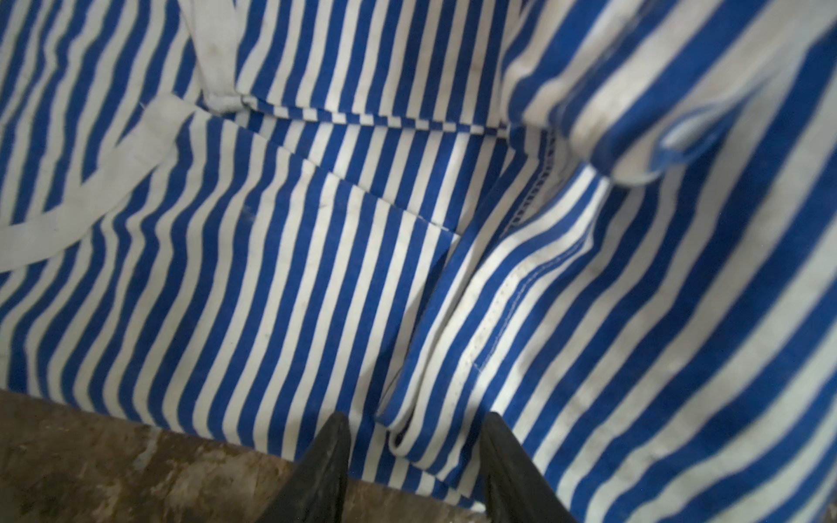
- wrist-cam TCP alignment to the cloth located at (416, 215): 0 cm to the right; 6 cm up
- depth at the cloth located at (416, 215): 10 cm
